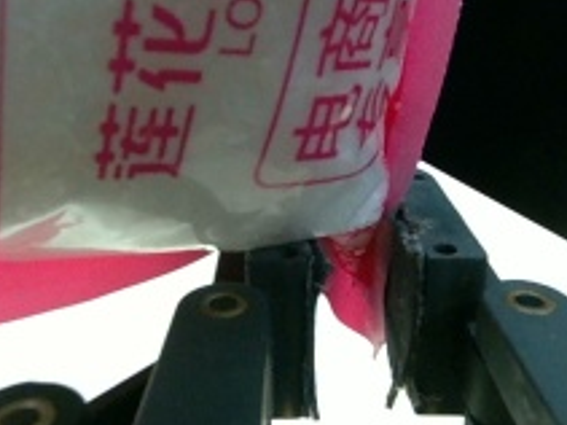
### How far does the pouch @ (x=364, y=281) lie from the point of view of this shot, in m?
Depth: 0.092 m.

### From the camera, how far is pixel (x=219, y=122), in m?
The depth is 0.066 m.

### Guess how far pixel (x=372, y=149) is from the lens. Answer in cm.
Around 7.6 cm.

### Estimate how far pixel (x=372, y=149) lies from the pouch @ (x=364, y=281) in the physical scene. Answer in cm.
2.4 cm

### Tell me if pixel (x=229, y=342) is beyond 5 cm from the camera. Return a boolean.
True

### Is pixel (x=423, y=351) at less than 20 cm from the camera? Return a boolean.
True

